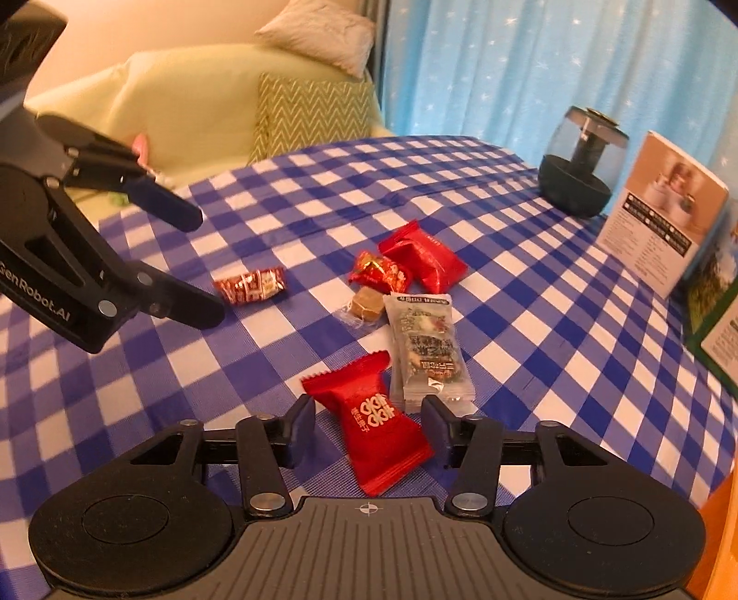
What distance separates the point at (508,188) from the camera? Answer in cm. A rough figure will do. Maybe 46 centimetres.
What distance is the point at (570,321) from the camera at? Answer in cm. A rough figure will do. Around 27 centimetres.
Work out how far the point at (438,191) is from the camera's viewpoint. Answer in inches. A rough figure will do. 15 inches, roughly.
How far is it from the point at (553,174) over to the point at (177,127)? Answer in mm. ~1178 millimetres
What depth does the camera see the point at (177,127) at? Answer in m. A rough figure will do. The depth is 0.95 metres.
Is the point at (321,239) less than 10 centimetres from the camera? No
